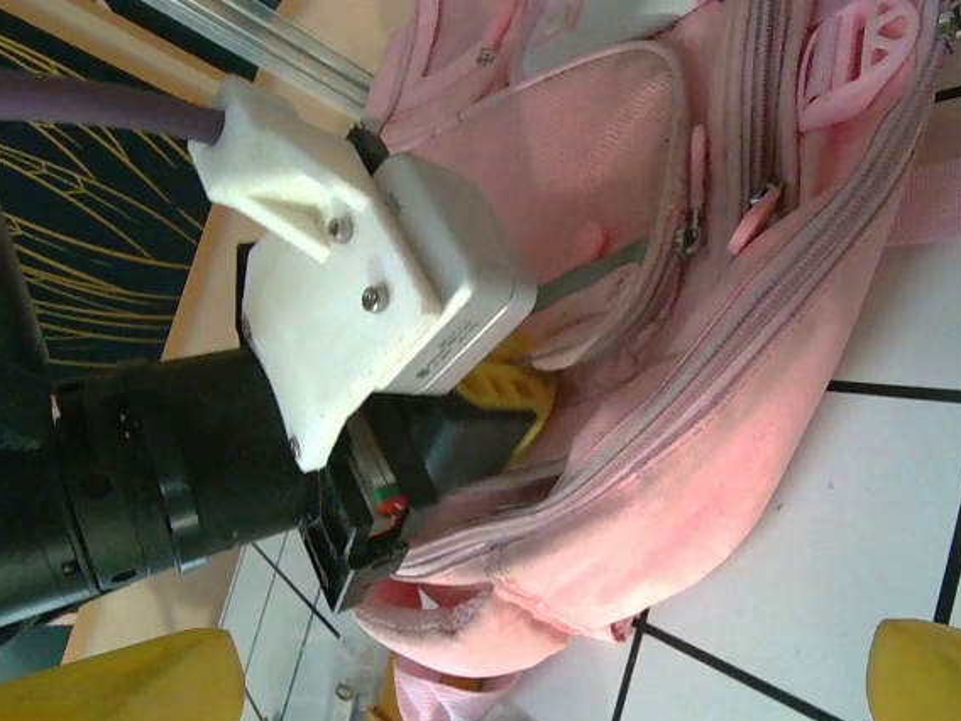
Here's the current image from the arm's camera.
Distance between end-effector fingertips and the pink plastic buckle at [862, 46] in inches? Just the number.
7.4

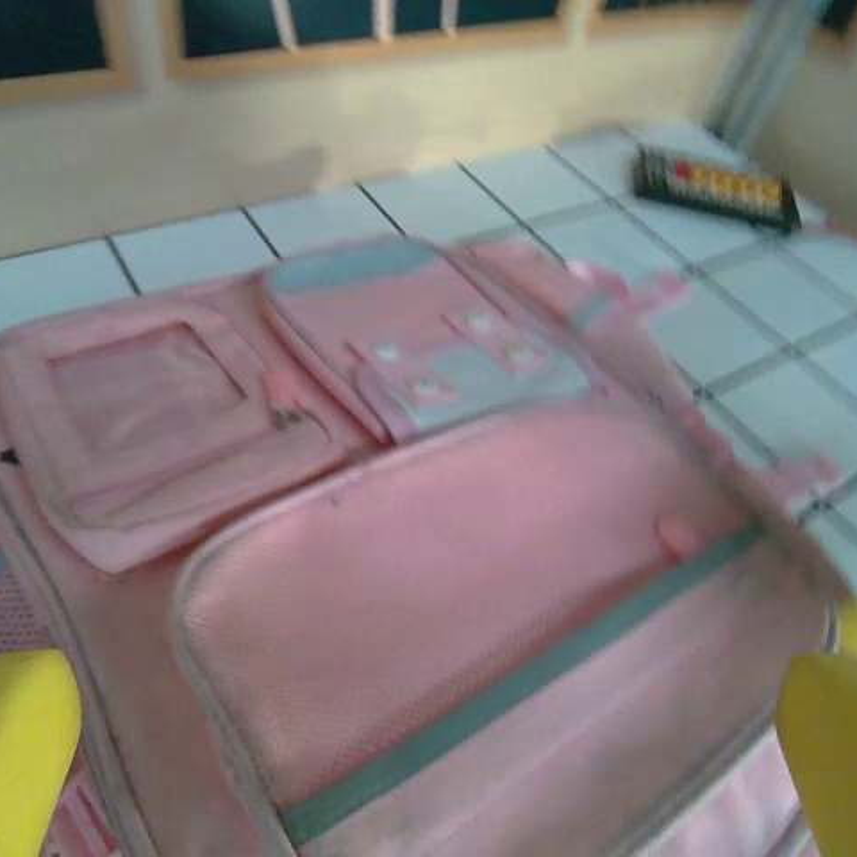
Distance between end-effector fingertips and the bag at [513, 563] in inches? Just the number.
6.4

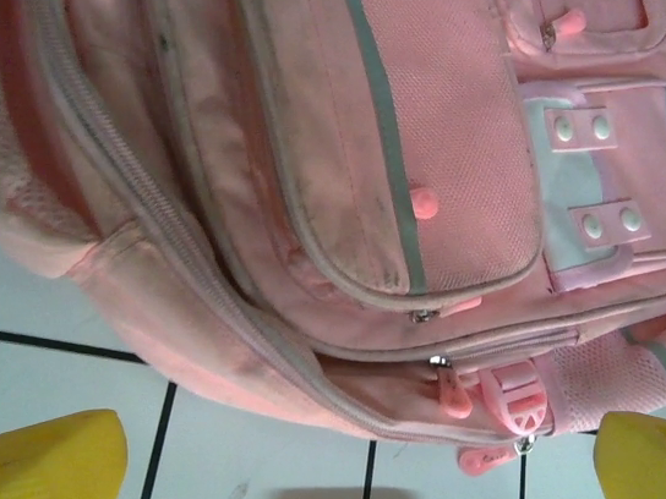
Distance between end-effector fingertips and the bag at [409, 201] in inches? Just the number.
5.0

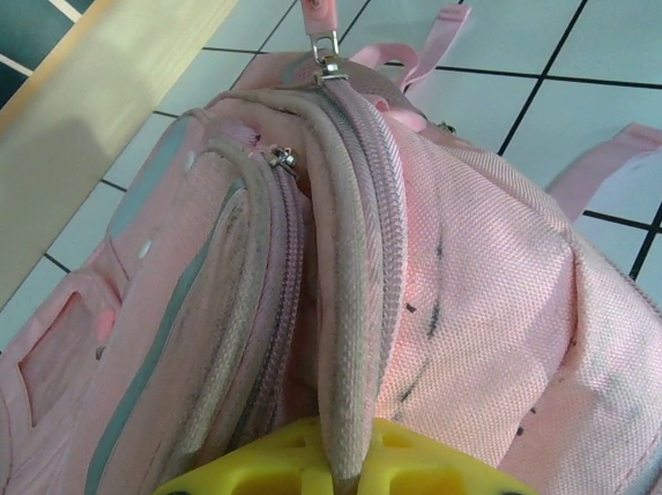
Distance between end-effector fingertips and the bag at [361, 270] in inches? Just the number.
1.6

